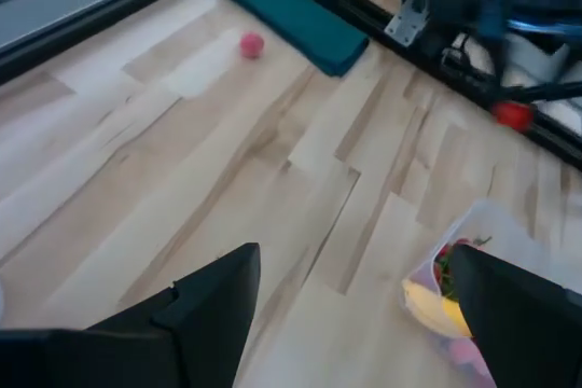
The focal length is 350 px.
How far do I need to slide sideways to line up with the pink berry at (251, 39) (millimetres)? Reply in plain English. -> Compared with the fingertips, the pink berry at (251, 39) sits off to the side by 110 mm to the left.
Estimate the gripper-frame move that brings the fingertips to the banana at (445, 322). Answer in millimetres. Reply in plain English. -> In the end effector's own frame, reaching the banana at (445, 322) takes a move of 109 mm to the right, 179 mm down and 186 mm forward.
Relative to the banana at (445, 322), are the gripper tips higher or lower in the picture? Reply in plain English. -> The gripper tips are higher in the picture.
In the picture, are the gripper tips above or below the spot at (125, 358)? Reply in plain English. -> The gripper tips appear above the spot at (125, 358) in the picture.
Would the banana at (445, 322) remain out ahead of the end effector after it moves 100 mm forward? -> yes
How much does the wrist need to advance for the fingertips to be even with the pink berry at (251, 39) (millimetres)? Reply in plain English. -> The forward distance from the fingertips along the gripper's axis to the pink berry at (251, 39) is 413 mm.
